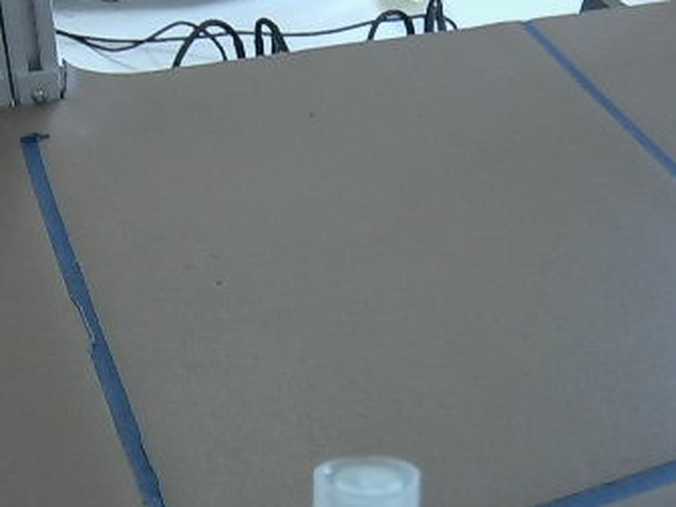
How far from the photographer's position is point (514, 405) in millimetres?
468

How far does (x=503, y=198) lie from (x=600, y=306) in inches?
3.99

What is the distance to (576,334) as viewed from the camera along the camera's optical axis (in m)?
0.51

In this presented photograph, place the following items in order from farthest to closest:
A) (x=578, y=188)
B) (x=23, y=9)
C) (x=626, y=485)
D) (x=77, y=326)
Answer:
(x=578, y=188) > (x=23, y=9) > (x=77, y=326) > (x=626, y=485)

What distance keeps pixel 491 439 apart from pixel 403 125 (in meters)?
0.26

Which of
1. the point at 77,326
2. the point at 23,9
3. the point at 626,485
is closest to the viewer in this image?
the point at 626,485

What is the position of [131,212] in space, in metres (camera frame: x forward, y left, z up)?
(0.546, 0.121, 0.024)

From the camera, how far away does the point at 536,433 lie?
0.46m

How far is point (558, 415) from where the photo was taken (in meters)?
0.47

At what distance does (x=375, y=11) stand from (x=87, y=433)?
2.114 feet

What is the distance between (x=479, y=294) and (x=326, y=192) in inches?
4.67

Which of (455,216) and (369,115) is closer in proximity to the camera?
(455,216)

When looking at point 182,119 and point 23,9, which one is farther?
point 182,119

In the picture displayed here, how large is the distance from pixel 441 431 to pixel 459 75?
33.3cm

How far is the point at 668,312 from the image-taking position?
53.3 centimetres

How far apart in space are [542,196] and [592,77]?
0.16 metres

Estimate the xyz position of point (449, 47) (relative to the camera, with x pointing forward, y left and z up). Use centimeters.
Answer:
(73.0, -8.4, 15.6)

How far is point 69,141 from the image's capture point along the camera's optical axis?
0.59 metres

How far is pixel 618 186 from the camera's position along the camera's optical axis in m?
0.62

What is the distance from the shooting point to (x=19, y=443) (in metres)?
0.42

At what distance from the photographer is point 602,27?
2.550ft

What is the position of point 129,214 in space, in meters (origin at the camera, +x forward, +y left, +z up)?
(0.544, 0.121, 0.023)

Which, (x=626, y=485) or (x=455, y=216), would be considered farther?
(x=455, y=216)
